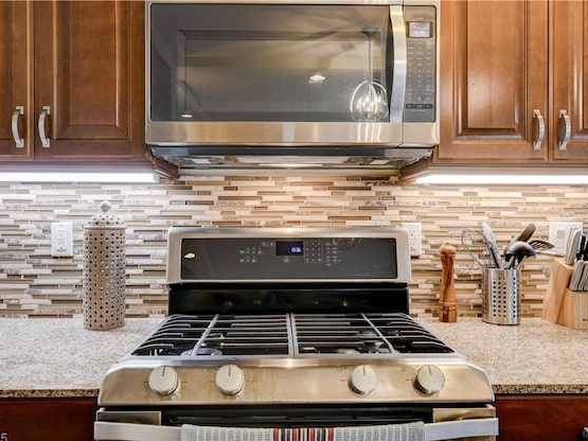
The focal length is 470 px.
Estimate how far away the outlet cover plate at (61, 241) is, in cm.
158.6
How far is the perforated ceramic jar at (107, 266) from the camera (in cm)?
140.6
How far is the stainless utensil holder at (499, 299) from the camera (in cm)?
149.5
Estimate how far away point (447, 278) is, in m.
1.536
